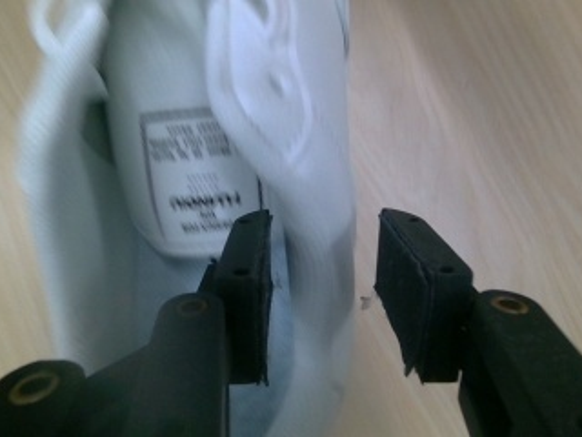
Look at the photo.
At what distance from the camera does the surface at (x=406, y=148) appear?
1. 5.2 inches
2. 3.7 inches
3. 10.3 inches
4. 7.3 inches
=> 4. 7.3 inches
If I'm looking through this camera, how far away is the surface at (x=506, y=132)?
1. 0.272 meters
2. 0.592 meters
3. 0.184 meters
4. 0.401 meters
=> 3. 0.184 meters
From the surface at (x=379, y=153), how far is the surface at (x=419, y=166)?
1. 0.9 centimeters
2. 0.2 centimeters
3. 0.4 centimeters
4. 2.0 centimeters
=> 4. 2.0 centimeters
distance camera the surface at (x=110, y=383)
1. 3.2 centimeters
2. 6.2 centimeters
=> 2. 6.2 centimeters
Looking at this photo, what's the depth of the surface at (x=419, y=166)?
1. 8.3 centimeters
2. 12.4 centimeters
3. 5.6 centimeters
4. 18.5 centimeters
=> 4. 18.5 centimeters
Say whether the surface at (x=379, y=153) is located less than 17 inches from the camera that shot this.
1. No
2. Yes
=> 2. Yes
